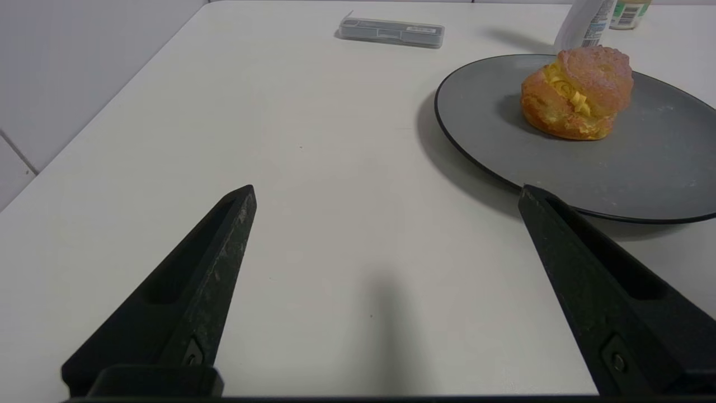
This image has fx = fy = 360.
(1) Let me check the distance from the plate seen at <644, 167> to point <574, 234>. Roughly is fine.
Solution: Approximately 235 mm
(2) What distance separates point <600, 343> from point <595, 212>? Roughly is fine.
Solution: Approximately 160 mm
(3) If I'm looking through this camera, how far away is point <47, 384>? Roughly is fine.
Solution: Approximately 171 mm
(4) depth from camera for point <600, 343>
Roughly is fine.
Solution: Approximately 81 mm
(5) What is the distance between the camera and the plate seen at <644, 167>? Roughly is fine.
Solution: Approximately 265 mm
